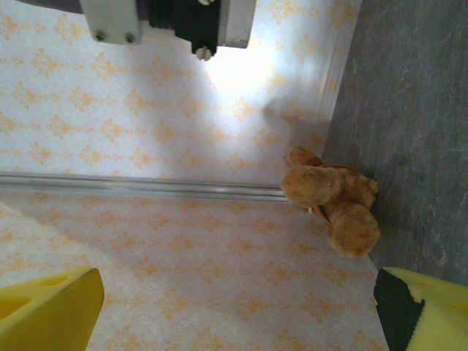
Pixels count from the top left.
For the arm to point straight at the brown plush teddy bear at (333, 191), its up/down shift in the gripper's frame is 14 cm down.
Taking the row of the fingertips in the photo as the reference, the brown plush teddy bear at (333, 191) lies above it.
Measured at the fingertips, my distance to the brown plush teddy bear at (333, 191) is 38 cm.
